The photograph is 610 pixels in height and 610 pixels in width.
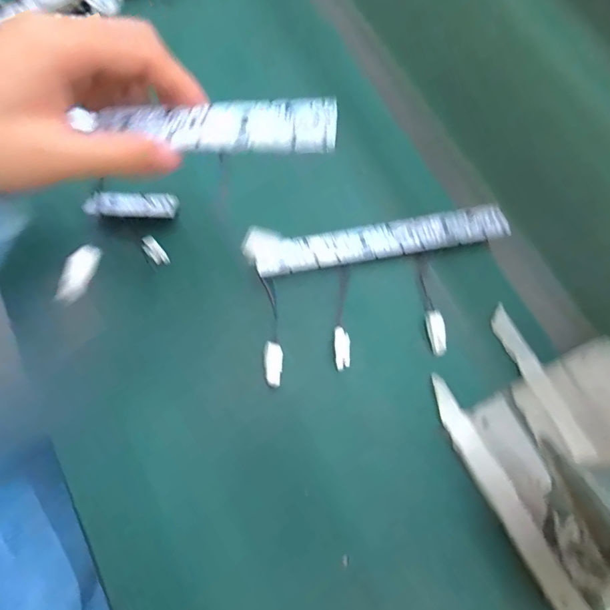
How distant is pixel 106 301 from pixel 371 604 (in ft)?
1.063

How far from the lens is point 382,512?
1.236 feet

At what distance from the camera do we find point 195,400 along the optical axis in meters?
0.409

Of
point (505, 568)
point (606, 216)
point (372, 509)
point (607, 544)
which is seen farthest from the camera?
point (606, 216)

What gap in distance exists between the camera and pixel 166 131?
0.238m

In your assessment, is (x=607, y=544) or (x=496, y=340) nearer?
(x=607, y=544)

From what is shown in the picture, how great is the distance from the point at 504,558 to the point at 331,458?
145 mm

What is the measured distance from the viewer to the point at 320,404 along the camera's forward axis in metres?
0.393

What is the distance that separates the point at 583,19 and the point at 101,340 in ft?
2.015

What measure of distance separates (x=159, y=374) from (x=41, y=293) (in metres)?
0.113

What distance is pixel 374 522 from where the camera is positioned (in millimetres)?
376

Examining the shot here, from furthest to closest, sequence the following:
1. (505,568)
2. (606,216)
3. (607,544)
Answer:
(606,216), (505,568), (607,544)

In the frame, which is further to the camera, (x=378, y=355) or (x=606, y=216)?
(x=606, y=216)

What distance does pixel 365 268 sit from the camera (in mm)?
363

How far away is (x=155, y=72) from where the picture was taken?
0.223 metres

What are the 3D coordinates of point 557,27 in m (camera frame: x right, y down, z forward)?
(0.283, -0.311, 0.516)

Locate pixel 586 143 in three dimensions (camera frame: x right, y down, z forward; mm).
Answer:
(298, -170, 488)

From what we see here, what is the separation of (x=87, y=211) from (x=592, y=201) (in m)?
0.488

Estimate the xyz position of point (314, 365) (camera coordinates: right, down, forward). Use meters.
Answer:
(0.008, 0.051, 0.388)

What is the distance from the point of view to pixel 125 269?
38.1 cm

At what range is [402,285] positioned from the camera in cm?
35.7

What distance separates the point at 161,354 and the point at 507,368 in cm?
28.0
